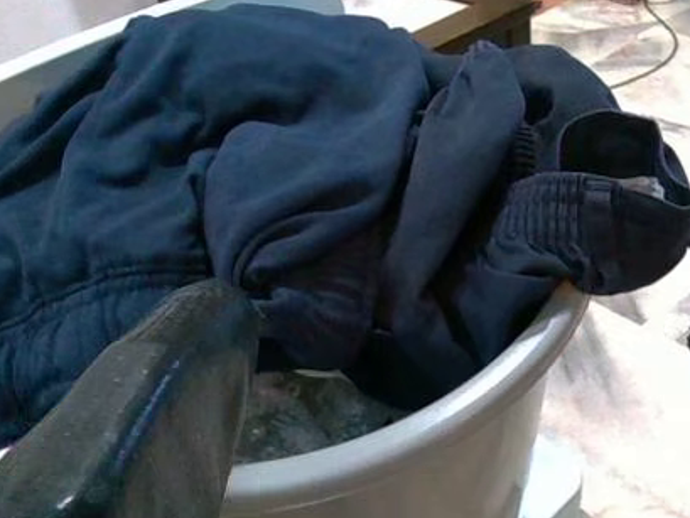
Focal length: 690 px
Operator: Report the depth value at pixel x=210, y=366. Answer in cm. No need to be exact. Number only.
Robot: 8
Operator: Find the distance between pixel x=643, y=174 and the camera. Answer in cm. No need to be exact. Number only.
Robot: 30
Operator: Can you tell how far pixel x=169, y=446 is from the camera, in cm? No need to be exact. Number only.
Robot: 7
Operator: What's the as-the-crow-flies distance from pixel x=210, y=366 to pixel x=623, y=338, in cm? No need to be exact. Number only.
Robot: 103
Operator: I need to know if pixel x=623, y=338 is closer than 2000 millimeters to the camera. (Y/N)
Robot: Y
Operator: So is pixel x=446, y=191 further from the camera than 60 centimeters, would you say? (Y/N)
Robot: N
